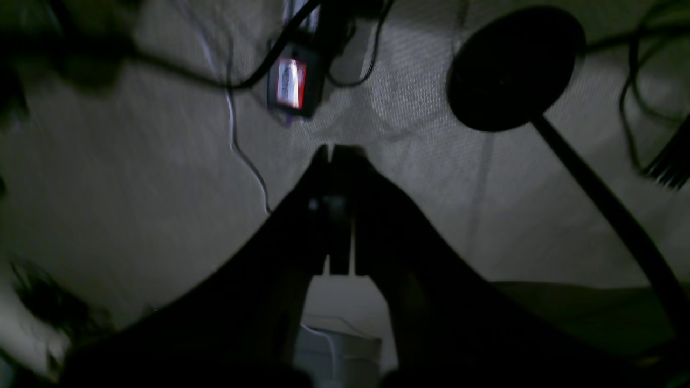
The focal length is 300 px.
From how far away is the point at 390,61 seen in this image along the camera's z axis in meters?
0.275

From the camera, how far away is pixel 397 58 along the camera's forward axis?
0.273 metres
